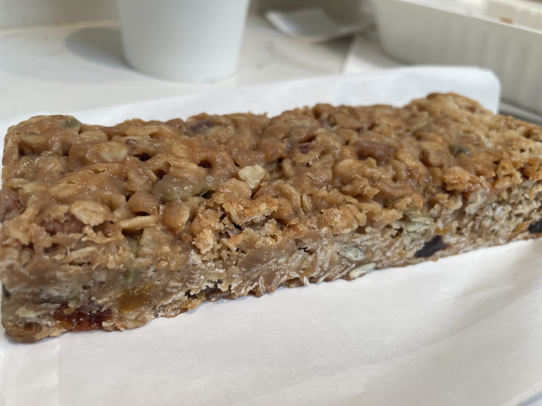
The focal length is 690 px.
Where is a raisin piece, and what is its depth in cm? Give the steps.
Position in the image: (81, 316)
Opposite edges: (53, 316), (106, 317)
Apparent size = sqrt((106 - 53)^2 + (317 - 316)^2) = 53 px
Actual size ≈ 1.2 cm
Distance = focal length * actual size / apparent size = 690 * 1.2 / 53 = 15.6 cm
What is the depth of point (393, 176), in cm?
17.9
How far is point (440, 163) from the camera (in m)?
0.183
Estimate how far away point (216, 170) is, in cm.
16.6
